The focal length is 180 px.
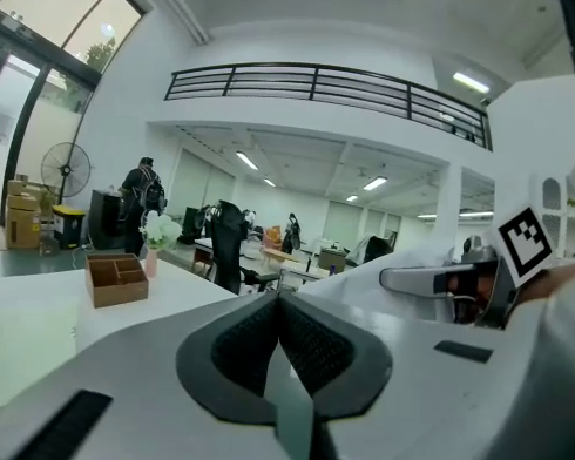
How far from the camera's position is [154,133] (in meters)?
2.833

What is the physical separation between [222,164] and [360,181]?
166.75 inches

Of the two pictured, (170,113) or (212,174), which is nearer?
(170,113)

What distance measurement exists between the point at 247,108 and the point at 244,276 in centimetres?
240.3

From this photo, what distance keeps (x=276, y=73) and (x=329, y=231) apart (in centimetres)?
485.5

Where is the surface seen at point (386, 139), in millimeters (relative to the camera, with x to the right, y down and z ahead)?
(1333, -1164, 1998)

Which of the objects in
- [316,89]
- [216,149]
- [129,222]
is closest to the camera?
[129,222]

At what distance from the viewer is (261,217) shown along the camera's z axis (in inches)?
253.11

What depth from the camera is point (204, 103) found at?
2.387 m

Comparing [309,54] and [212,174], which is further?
[212,174]

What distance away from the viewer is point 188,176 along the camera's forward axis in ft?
14.291

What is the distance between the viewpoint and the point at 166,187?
3.629 metres

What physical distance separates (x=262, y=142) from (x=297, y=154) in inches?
32.47

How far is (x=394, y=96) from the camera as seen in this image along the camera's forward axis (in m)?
2.055

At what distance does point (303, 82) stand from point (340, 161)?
159.4 centimetres

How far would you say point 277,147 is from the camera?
3.608 meters

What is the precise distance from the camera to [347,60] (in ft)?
7.197

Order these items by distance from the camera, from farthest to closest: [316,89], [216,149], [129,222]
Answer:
[216,149] → [316,89] → [129,222]

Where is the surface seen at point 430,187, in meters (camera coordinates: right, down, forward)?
(3.296, -0.890, 3.418)

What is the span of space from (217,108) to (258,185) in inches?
159.18

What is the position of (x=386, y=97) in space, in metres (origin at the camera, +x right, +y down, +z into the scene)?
(1.576, -1.974, 2.098)

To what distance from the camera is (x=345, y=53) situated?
7.168 ft
